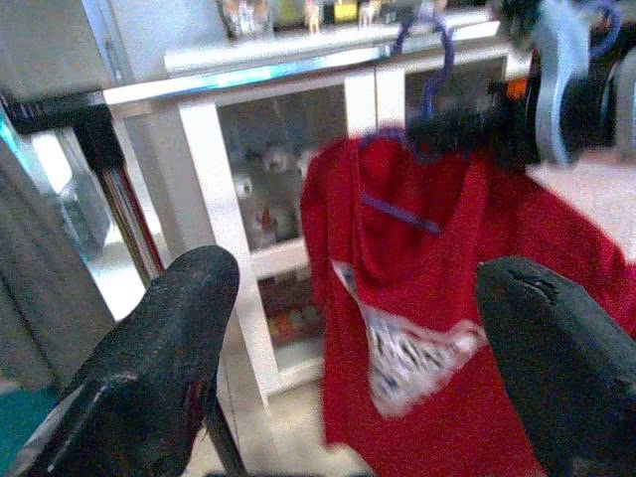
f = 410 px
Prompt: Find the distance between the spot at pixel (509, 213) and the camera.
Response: I'd estimate 31.0 centimetres.

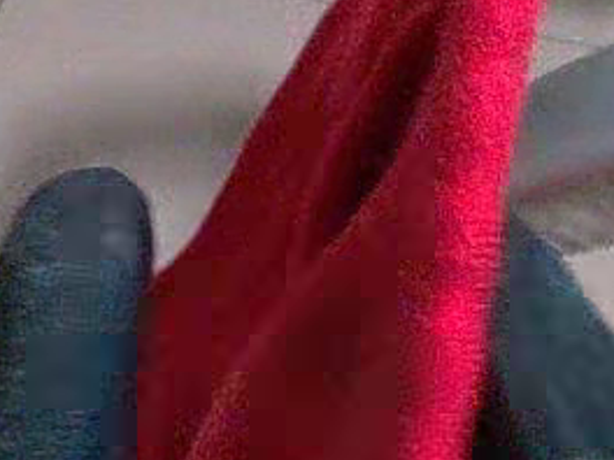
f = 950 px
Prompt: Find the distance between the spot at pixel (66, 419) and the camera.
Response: I'd estimate 6.0 centimetres.

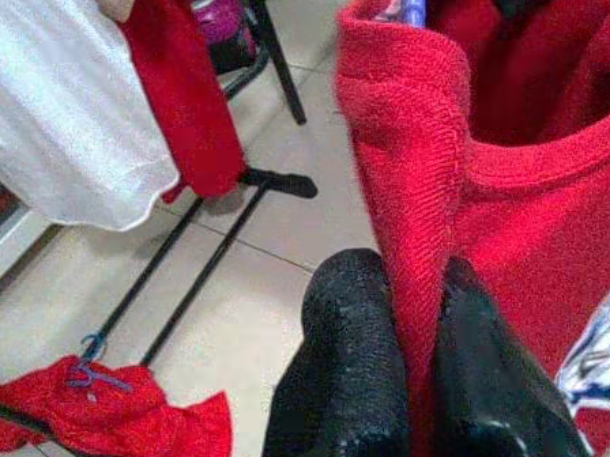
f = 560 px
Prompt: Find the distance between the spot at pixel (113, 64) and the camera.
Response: I'd estimate 84.8 centimetres.

